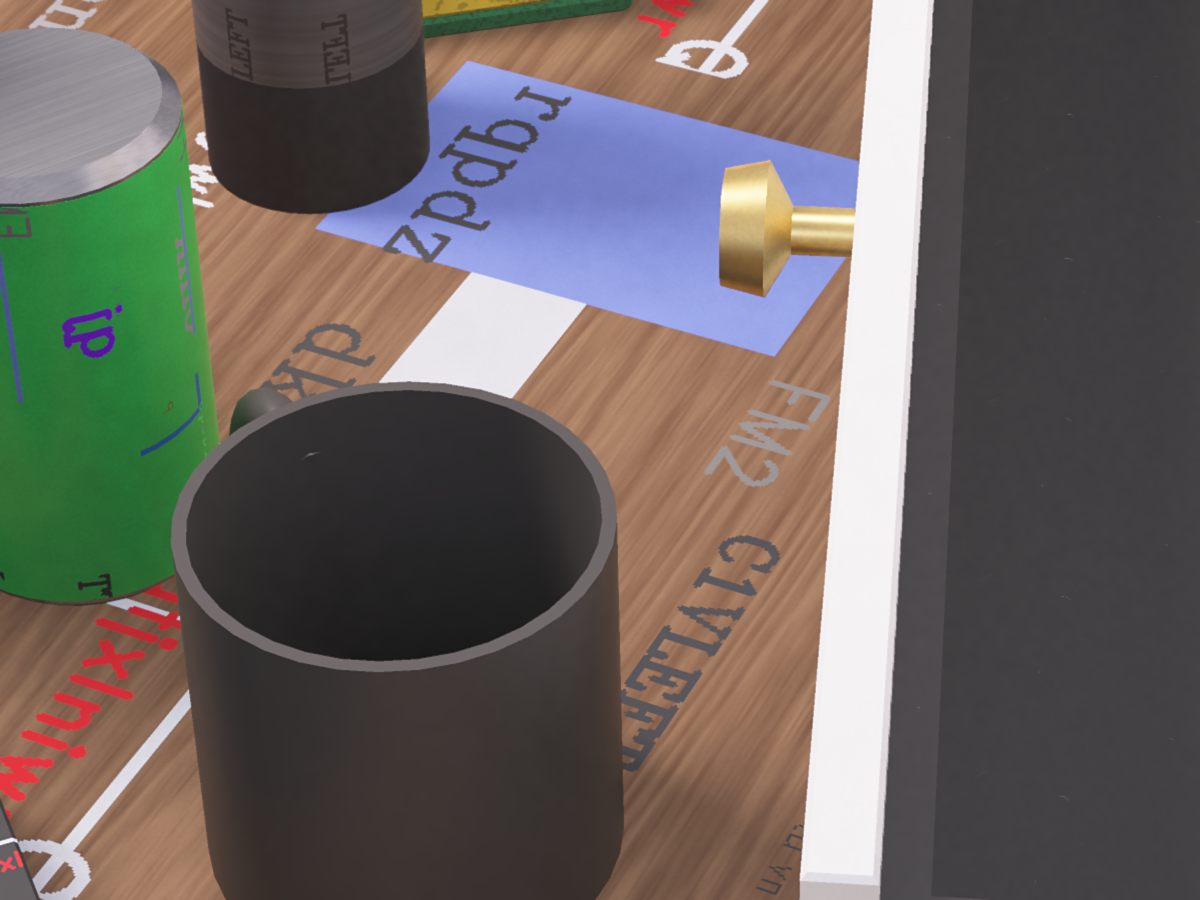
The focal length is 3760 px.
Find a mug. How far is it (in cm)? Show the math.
Pixel: (396, 576)
Opposite edges: (184, 647), (619, 637)
Apparent span = √((619 - 184)² + (647 - 637)²) = 435 px
Physical span ≈ 8.8 cm
Distance from the camera = focal length · physical span / apparent span = 3760 · 8.8 / 435 = 76.1 cm
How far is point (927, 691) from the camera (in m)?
0.621
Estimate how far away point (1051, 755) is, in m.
0.691
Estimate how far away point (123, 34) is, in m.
1.062
